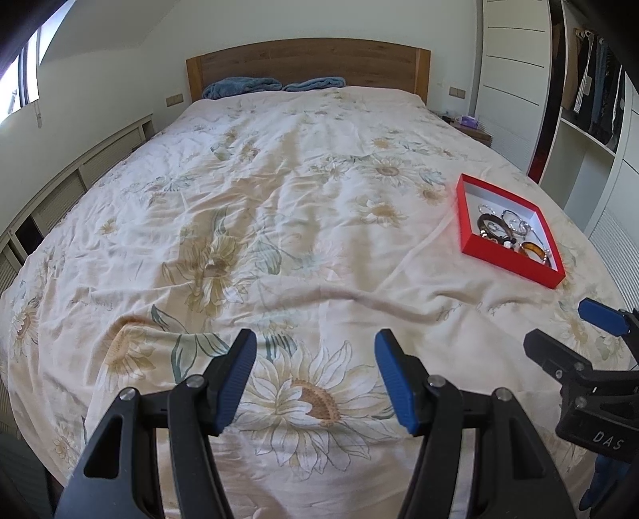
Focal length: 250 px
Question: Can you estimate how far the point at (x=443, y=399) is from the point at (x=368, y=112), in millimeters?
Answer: ~1215 mm

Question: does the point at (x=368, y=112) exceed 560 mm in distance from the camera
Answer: Yes

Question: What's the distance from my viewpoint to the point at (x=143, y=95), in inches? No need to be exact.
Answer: 51 in.

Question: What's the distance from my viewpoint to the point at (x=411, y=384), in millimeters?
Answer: Depth: 73 mm.

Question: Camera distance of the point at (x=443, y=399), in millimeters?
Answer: Looks like 63 mm.

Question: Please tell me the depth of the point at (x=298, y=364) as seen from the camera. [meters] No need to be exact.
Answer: Maybe 0.21 m.

